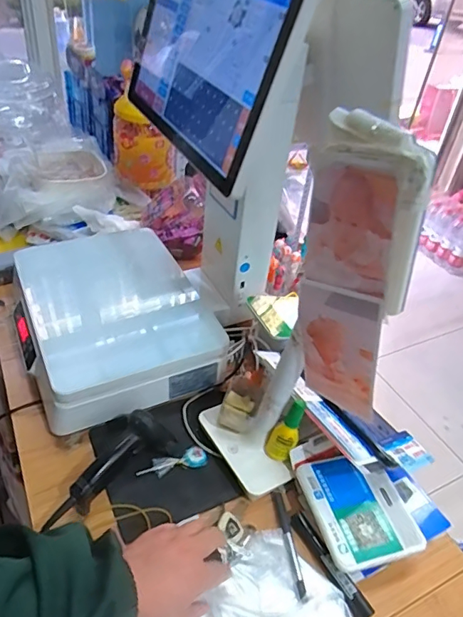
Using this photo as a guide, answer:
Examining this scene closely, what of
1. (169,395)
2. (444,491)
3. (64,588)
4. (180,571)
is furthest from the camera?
(444,491)

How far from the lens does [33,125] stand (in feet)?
3.997

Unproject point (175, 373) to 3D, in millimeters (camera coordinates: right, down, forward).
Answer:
(-81, 95, 693)

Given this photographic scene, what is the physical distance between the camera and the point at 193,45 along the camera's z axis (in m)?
0.625

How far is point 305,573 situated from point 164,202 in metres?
0.738

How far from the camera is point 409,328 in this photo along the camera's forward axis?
2.346 m

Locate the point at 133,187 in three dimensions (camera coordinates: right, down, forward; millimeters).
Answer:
(-235, -291, 1145)

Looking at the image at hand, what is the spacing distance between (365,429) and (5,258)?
28.13 inches

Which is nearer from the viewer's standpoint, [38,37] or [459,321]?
[38,37]

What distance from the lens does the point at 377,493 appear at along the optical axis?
2.003 feet

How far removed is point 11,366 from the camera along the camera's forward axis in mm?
770

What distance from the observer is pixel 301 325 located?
0.553 meters

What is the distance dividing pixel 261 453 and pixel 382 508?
16.7cm

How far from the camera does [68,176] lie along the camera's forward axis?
3.437 feet

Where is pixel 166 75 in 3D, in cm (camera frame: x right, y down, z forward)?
(-9.3, -33.0, 67.7)

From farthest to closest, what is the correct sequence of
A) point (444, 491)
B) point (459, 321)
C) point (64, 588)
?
1. point (459, 321)
2. point (444, 491)
3. point (64, 588)

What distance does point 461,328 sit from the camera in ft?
7.705

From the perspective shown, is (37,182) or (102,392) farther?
(37,182)

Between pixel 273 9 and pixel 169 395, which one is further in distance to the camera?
pixel 169 395

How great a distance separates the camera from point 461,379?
83.24 inches

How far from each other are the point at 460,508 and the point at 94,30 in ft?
6.839

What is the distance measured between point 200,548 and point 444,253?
2.614m

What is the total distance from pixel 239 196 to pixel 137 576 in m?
0.512
